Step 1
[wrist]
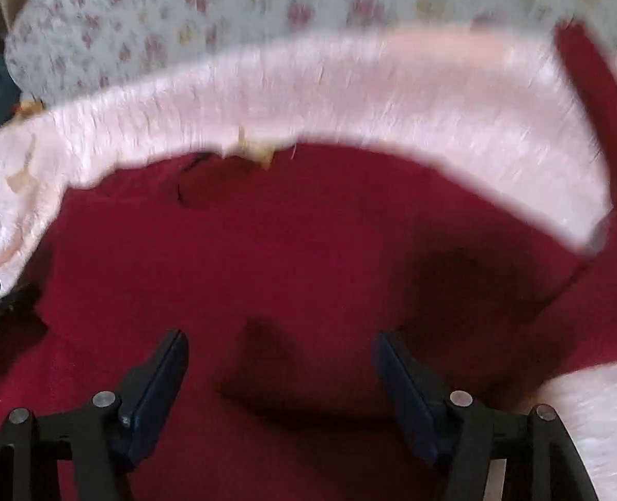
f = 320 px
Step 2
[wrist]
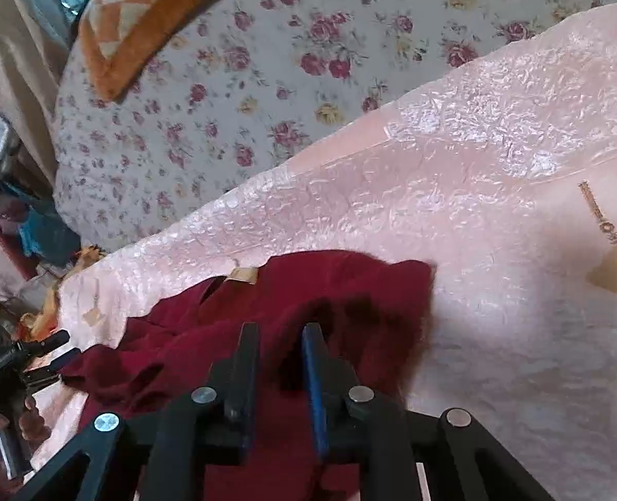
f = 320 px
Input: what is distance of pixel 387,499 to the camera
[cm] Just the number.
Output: 4.7
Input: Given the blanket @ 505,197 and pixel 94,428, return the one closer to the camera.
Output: pixel 94,428
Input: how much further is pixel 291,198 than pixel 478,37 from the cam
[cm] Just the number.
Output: 11.1
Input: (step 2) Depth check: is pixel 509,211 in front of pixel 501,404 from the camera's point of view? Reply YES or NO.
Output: NO
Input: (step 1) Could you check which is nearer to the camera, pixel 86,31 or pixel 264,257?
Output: pixel 264,257
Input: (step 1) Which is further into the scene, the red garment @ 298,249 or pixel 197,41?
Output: pixel 197,41
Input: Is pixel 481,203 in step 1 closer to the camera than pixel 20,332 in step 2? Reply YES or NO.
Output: YES
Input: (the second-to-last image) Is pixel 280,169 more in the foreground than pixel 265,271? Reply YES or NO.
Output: NO
